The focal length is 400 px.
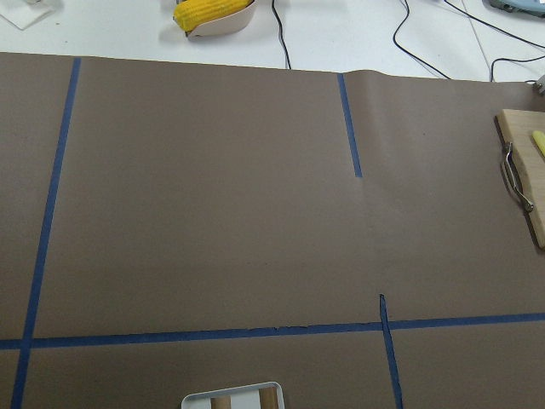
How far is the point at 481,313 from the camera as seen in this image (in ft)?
1.67

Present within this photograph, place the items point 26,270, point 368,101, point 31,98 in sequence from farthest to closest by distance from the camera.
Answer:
1. point 368,101
2. point 31,98
3. point 26,270

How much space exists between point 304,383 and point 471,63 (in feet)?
2.56

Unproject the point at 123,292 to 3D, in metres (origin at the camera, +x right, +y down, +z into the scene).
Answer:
(-0.170, 0.098, 0.450)

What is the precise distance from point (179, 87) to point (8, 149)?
23.7cm

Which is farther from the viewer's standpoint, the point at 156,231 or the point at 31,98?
the point at 31,98

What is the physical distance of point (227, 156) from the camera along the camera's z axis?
546 millimetres

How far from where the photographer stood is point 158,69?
0.59 m

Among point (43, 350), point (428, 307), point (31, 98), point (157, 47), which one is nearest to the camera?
point (43, 350)

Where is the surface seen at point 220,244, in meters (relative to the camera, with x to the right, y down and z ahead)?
(-0.066, 0.046, 0.492)

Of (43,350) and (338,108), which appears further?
(338,108)

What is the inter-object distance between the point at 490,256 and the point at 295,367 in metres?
0.31

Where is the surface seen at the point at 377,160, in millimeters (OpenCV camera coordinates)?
(154, -68, 583)

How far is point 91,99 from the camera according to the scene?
1.804ft

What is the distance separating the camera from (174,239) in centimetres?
48.5

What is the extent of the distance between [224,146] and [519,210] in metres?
0.44

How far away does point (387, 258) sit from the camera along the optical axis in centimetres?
51.9

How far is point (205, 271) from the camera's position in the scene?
475mm

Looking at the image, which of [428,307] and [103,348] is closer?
[103,348]

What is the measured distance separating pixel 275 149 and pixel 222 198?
108mm

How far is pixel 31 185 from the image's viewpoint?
1.591ft

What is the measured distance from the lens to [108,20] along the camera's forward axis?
0.75 metres

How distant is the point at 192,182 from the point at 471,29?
0.79 metres
